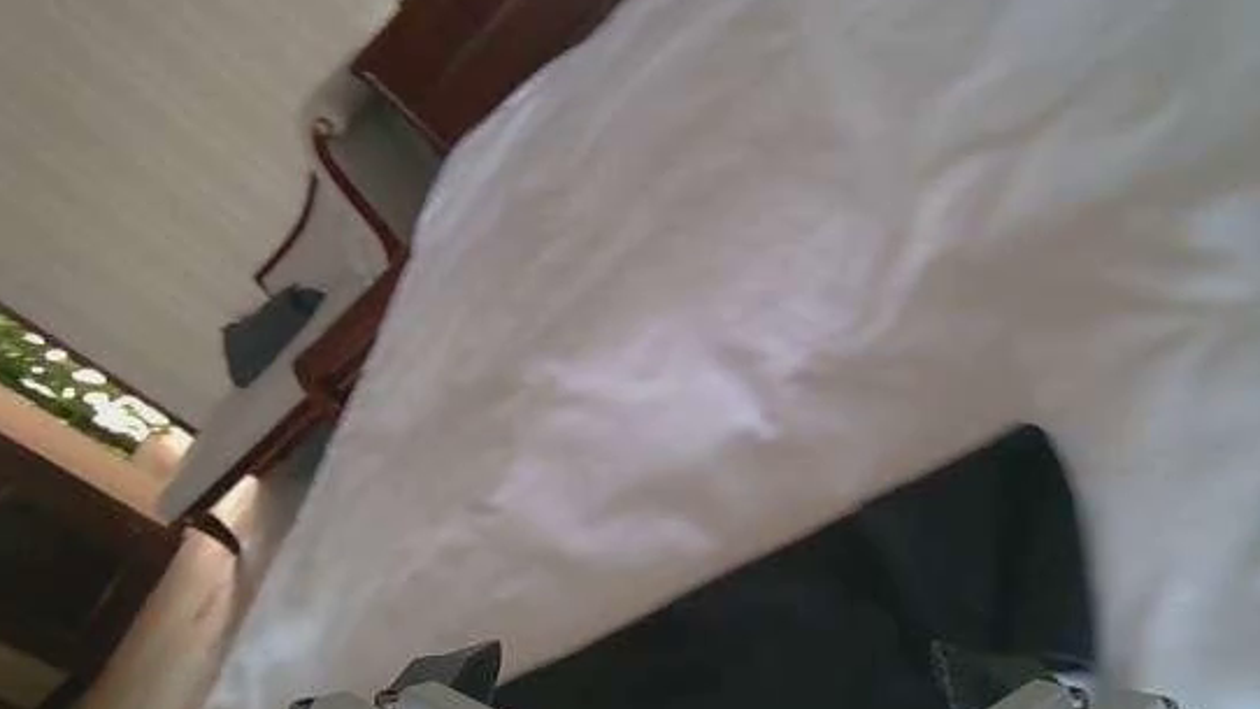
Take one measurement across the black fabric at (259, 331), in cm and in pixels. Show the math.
True size ≈ 43.7 cm
Edges: (228, 364), (305, 286)
Apparent size = sqrt((305 - 228)^2 + (364 - 286)^2) = 110 px
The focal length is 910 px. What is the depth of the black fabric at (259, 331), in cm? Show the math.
Distance = focal length * true size / apparent size = 910 * 43.7 / 110 = 361.5 cm
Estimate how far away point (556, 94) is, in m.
1.261
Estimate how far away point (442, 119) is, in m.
2.977
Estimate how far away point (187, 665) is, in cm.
326.2
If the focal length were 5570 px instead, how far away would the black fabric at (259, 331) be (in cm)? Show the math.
Distance = focal length * true size / apparent size = 5570 * 43.7 / 110 = 2212.8 cm
